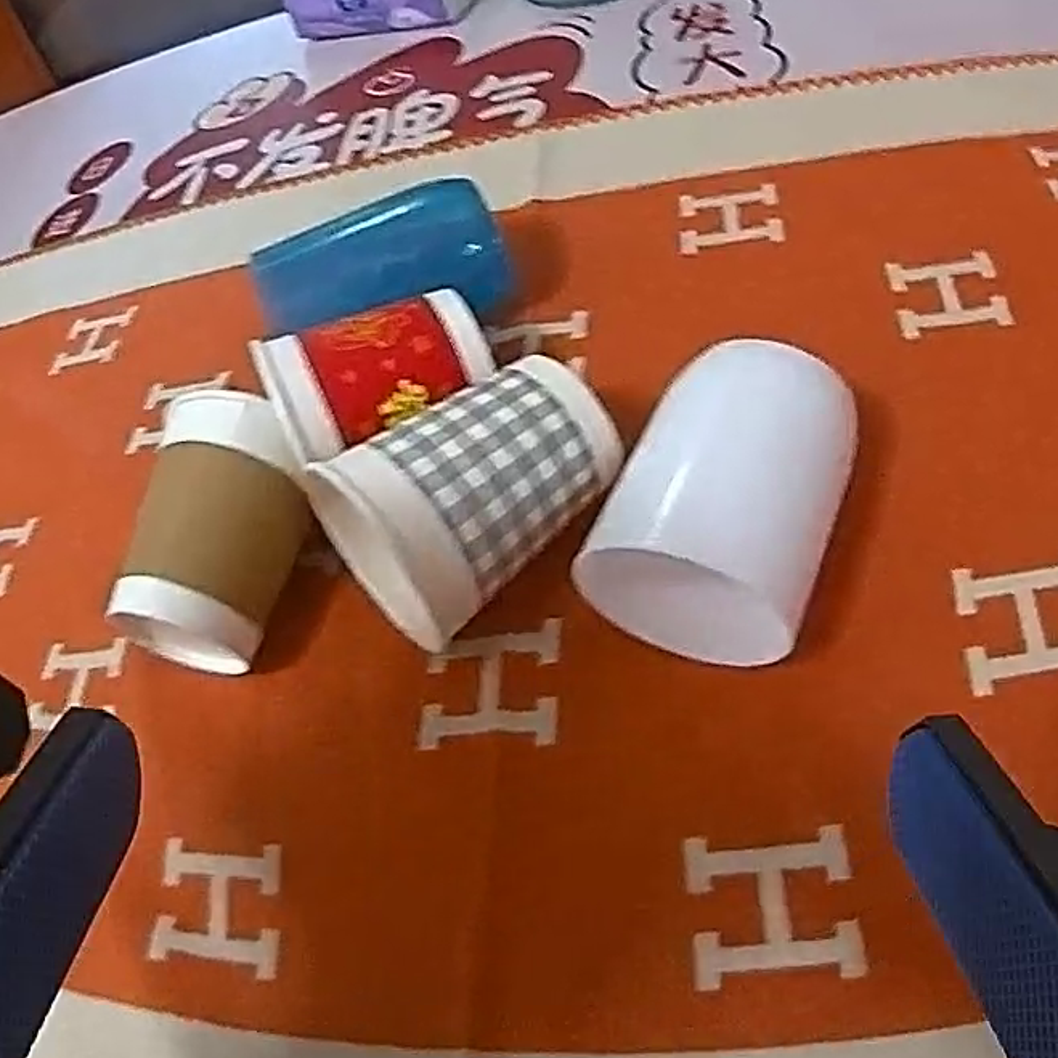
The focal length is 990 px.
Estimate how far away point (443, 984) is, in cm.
25.7
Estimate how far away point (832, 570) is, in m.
0.309
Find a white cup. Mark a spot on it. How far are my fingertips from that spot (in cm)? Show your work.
Where the fingertips would meet: pixel (519, 735), depth: about 12.9 cm
White cup: pixel (705, 546), depth: about 26.2 cm
Forward = object depth - fingertip depth = 26.2 - 12.9 = 13.3 cm
Right of the fingertips: about 5.1 cm
Down from the fingertips: about -1.4 cm
Total distance = sqrt(forward^2 + right^2 + down^2) = sqrt(13.3^2 + 5.1^2 + (-1.4)^2) = 14.3 cm
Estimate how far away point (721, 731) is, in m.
0.285
